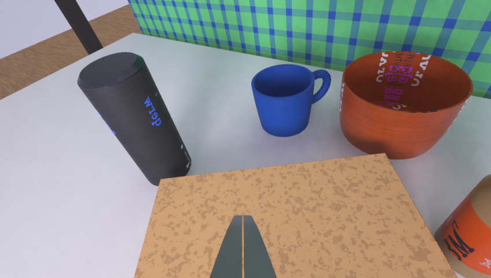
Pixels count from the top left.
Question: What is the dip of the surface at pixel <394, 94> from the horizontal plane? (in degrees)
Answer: roughly 81°

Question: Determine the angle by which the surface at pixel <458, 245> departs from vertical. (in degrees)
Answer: roughly 0°

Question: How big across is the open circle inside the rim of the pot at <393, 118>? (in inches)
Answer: roughly 4.1 inches

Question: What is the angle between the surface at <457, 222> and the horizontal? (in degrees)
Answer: roughly 90°

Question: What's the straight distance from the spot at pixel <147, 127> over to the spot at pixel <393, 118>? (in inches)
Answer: roughly 8.4 inches

